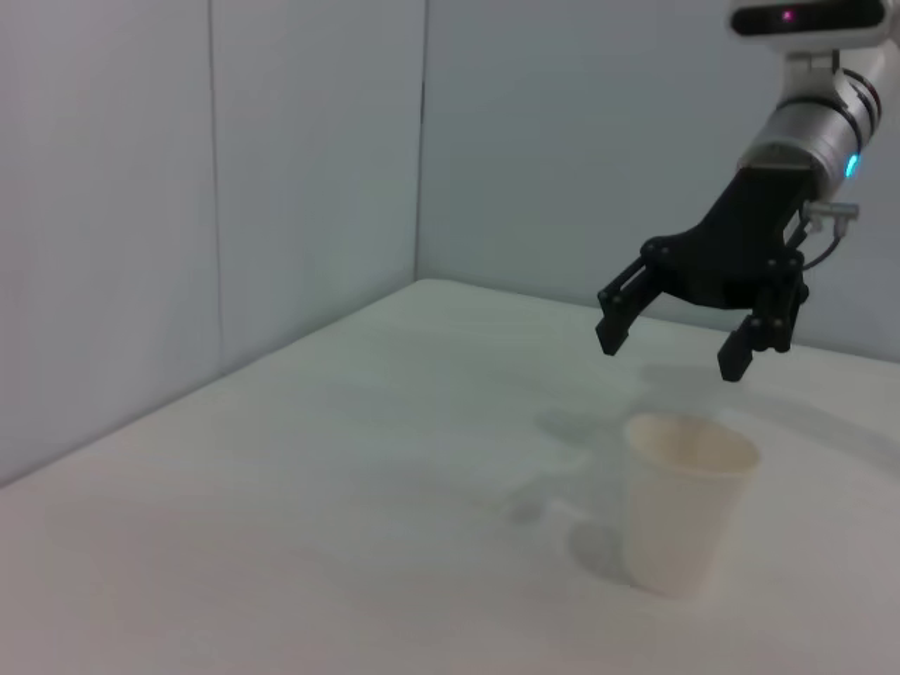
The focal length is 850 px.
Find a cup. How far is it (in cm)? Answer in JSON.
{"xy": [685, 504], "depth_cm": 43.9}
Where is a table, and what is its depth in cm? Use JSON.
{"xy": [283, 535], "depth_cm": 48.6}
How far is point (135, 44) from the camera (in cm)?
53.9
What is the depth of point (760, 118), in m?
0.81
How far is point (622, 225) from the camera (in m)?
0.89
